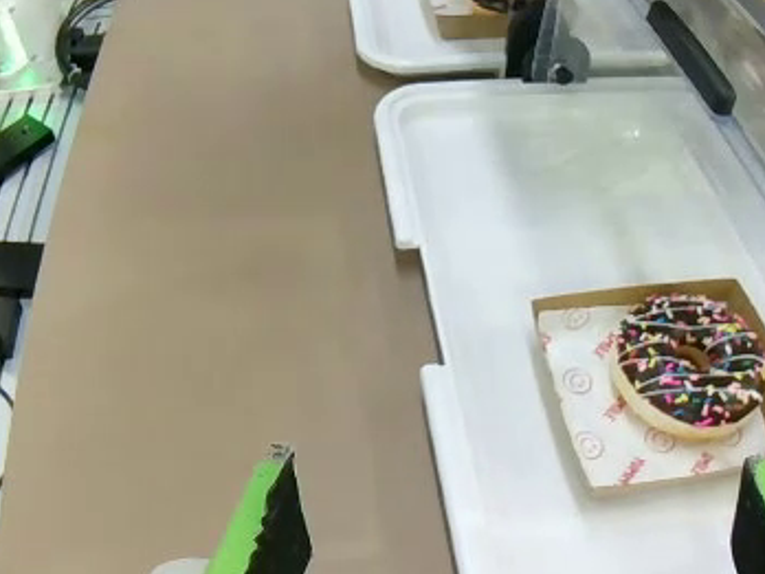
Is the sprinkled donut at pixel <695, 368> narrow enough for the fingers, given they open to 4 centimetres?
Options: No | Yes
No
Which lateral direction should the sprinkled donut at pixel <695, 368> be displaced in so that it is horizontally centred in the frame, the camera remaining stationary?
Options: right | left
left
